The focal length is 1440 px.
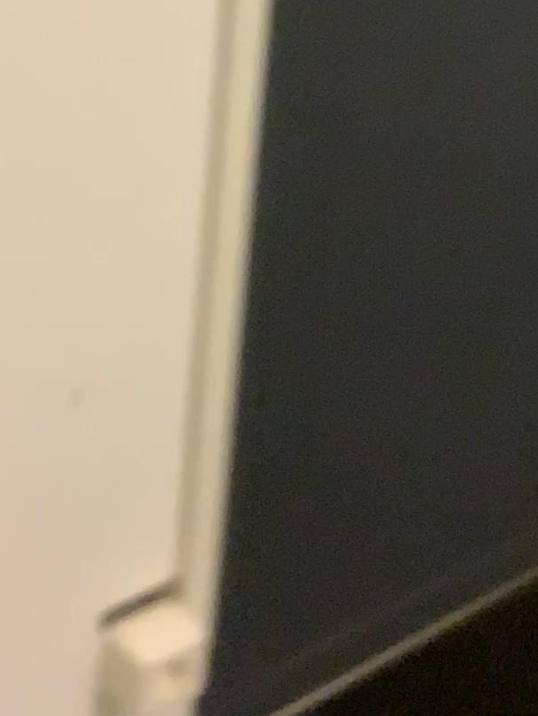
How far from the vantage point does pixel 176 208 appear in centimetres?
114

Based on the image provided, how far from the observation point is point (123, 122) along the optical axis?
107 cm

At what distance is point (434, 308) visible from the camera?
1637mm

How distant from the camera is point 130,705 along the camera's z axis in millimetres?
1397

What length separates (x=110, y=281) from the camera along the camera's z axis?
1.14 meters

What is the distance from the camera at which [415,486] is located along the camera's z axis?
1779 mm

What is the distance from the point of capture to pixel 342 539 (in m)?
1.77

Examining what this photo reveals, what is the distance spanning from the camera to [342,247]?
149 centimetres

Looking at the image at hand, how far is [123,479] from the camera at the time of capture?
1266mm

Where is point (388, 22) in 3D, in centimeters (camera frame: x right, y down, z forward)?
(11, -32, 136)
